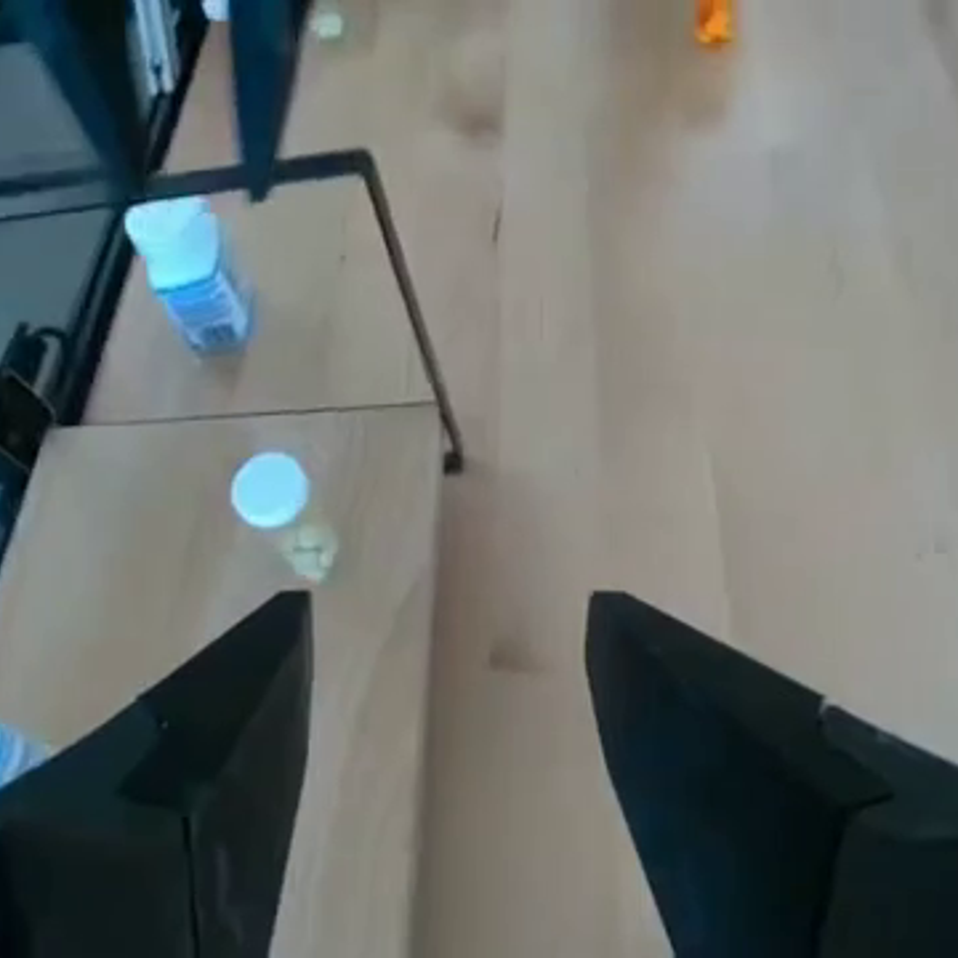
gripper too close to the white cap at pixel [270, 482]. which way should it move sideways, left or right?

Right.

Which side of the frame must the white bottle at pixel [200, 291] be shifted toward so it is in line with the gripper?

Right.

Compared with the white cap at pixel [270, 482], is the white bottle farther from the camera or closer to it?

Farther.

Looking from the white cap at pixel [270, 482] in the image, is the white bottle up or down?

Up.

